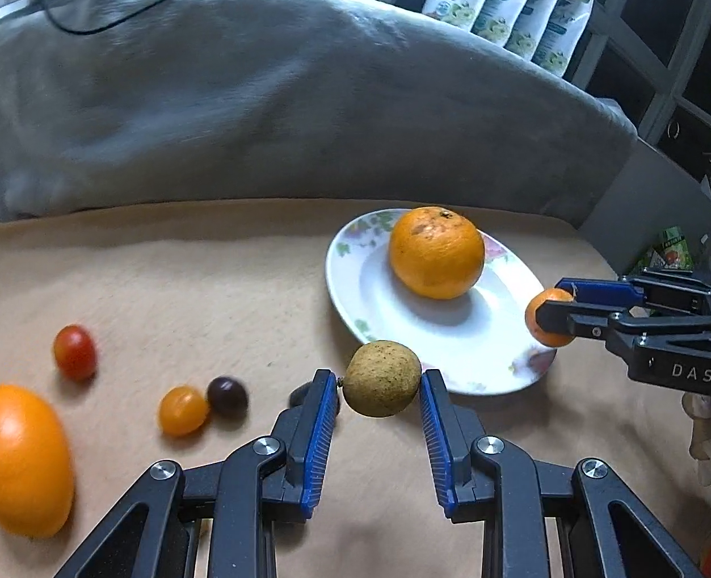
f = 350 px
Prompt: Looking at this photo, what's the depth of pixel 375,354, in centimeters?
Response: 11.7 centimeters

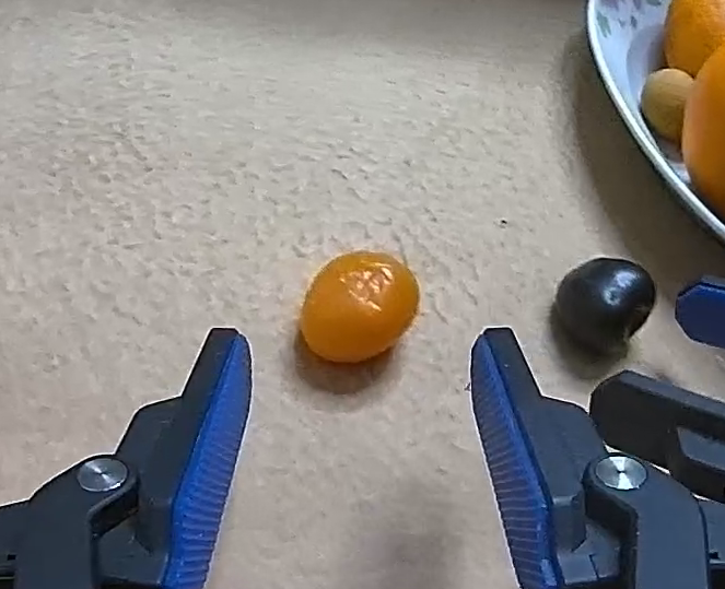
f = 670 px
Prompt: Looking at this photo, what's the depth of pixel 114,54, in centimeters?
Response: 17.7 centimeters

